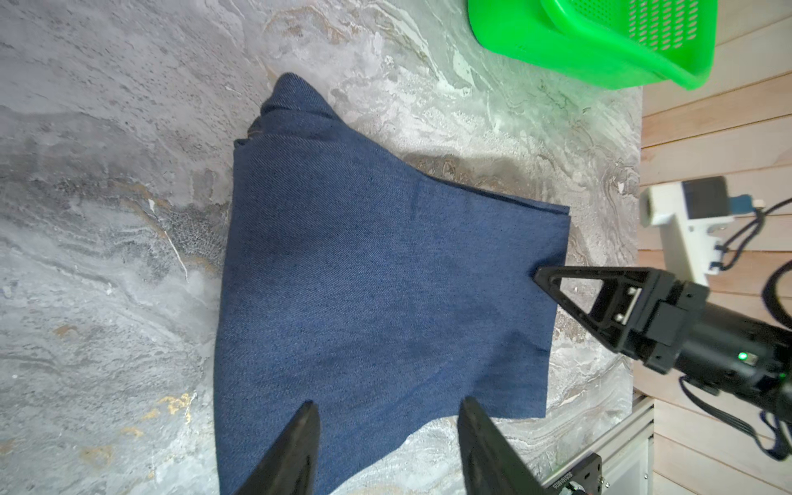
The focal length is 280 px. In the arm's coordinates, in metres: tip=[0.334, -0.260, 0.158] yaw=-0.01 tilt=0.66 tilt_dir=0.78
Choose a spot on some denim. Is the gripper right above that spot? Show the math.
Denim: at (386, 312)
Going straight down, the gripper lands at: (318, 344)
Error right in the picture ≈ 0.048 m
Error up in the picture ≈ 0.012 m
Picture right, in the arm's axes = (cos(yaw), sin(yaw)) = (cos(-0.01), sin(-0.01)) = (1.000, -0.010)
Picture up, in the arm's axes = (-sin(yaw), cos(yaw)) = (0.010, 1.000)
Move = error right * picture right + error up * picture up = 0.048 * (1.000, -0.010) + 0.012 * (0.010, 1.000) = (0.048, 0.012) m
New position = tip + move = (0.334, -0.260) + (0.048, 0.012) = (0.382, -0.248) m
Distance to move = sqrt(0.048^2 + 0.012^2) = 0.049 m
Lined up (within 0.02 m)? 0.049 >= 0.02, so no
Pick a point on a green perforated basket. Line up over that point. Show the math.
Green perforated basket: at (617, 43)
Going straight down, the gripper lands at: (318, 344)
Error right in the picture ≈ 0.250 m
Error up in the picture ≈ 0.222 m
Picture right, in the arm's axes = (cos(yaw), sin(yaw)) = (cos(-0.01), sin(-0.01)) = (1.000, -0.010)
Picture up, in the arm's axes = (-sin(yaw), cos(yaw)) = (0.010, 1.000)
Move = error right * picture right + error up * picture up = 0.250 * (1.000, -0.010) + 0.222 * (0.010, 1.000) = (0.252, 0.220) m
New position = tip + move = (0.334, -0.260) + (0.252, 0.220) = (0.586, -0.040) m
Distance to move = sqrt(0.252^2 + 0.220^2) = 0.335 m
Lined up before the move (within 0.02 m)? 0.335 >= 0.02, so no
